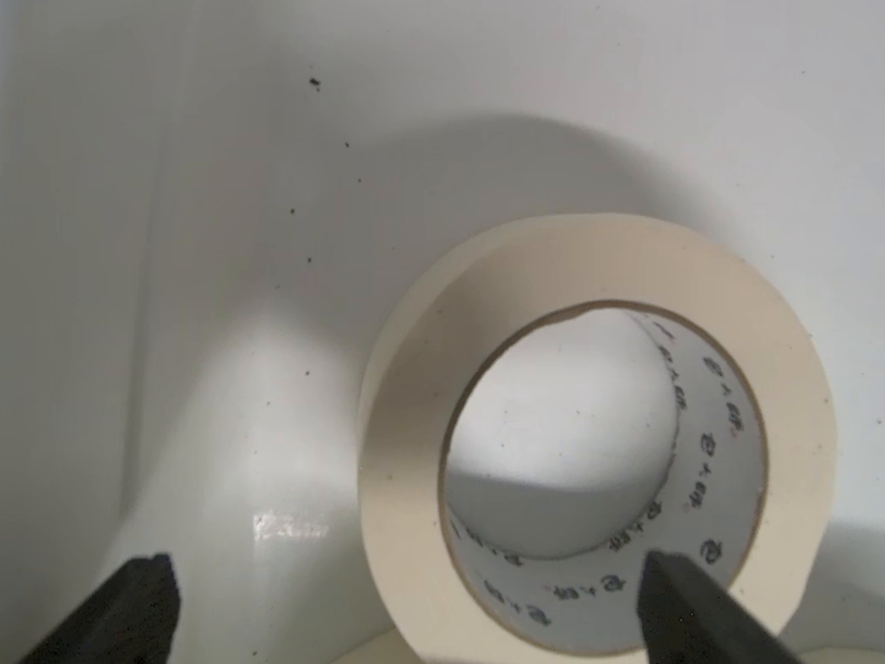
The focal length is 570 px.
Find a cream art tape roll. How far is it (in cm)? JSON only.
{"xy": [528, 628], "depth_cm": 14.1}
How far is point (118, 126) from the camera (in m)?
0.155
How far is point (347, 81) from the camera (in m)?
0.157
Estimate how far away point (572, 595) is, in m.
0.159
